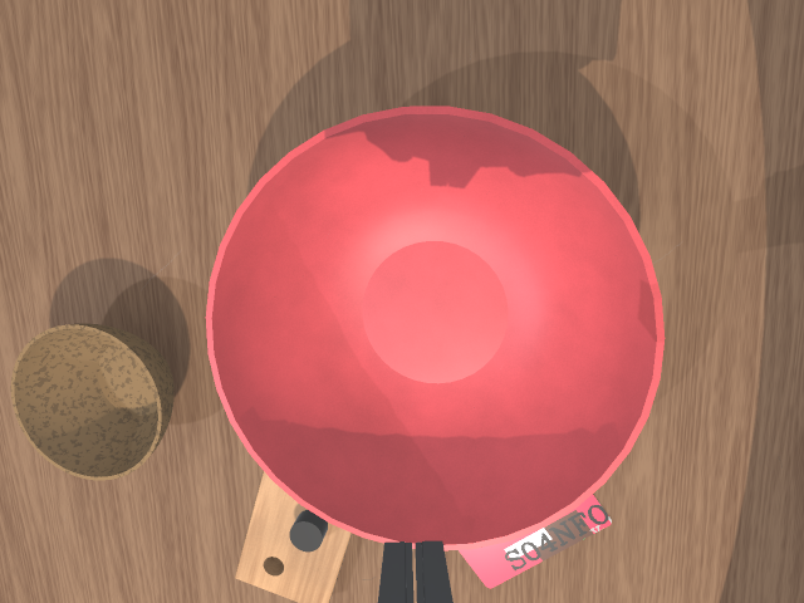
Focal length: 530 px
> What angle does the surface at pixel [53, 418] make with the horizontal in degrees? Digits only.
69
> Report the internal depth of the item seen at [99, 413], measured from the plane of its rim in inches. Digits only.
1.6
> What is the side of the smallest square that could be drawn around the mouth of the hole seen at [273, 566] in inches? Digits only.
0.5
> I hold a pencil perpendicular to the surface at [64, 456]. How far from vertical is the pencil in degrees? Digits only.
79
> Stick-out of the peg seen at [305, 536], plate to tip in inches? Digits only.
0.5
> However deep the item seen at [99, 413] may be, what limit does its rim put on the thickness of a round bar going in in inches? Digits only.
3.3
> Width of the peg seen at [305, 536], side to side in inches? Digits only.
0.8
